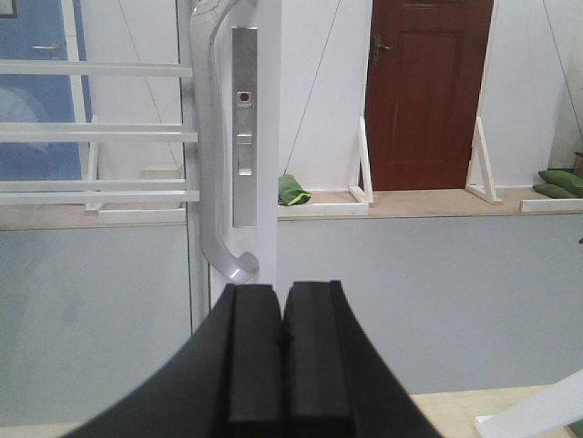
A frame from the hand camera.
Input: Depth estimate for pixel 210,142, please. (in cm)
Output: About 47.8cm
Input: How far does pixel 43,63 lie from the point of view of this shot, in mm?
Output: About 467mm
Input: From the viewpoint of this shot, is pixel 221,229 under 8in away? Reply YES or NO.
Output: NO
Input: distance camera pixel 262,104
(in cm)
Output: About 47.8cm
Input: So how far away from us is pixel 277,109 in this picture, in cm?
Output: About 48.4cm
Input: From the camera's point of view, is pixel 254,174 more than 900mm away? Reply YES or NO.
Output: NO
